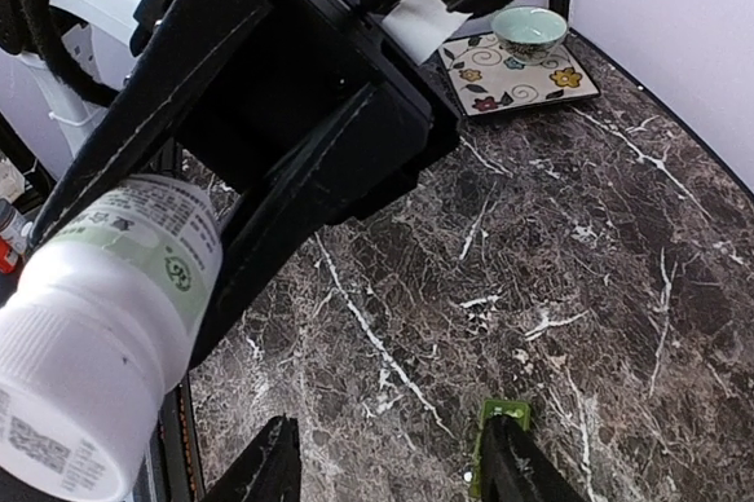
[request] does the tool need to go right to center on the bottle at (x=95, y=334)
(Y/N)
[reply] N
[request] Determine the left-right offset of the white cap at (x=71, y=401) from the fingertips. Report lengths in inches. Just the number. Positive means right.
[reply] -1.3
